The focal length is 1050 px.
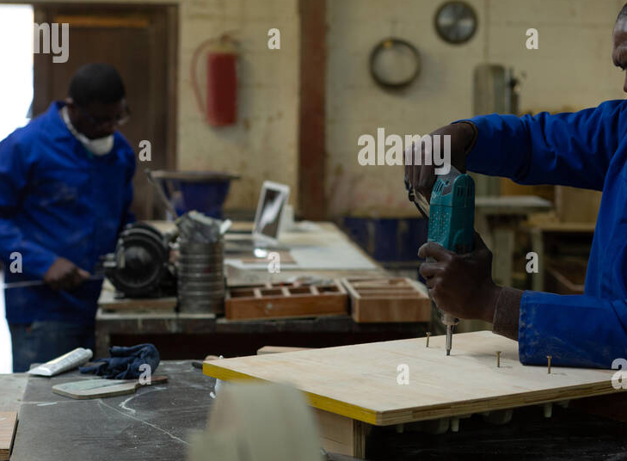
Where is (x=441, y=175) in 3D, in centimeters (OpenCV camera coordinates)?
(24, -10, 192)

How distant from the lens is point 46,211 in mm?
3791

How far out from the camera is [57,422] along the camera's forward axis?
1822 millimetres

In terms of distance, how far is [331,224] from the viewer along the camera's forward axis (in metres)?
6.06

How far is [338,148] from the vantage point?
7.35 meters

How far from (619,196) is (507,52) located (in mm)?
5569

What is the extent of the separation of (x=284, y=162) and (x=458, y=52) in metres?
1.45

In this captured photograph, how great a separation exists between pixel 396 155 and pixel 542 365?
5633 millimetres

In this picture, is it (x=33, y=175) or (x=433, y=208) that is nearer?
(x=433, y=208)

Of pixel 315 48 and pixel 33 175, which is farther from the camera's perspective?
pixel 315 48

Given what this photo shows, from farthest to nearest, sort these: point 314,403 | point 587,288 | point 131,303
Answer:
point 131,303 > point 587,288 > point 314,403

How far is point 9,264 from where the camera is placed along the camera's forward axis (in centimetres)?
375

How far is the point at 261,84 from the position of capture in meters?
7.31

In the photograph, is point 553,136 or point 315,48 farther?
point 315,48

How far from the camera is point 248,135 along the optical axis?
7.33m

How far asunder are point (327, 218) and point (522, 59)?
1784 millimetres

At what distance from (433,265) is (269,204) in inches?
133

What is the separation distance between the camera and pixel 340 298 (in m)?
3.29

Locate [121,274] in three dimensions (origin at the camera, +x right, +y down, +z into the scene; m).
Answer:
(-0.59, 0.14, 3.32)

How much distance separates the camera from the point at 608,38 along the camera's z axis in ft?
24.4

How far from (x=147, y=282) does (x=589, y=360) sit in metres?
1.90

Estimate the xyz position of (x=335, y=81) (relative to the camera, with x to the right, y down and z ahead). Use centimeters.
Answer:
(15, -104, 730)

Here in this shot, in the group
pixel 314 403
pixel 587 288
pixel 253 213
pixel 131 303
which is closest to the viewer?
pixel 314 403
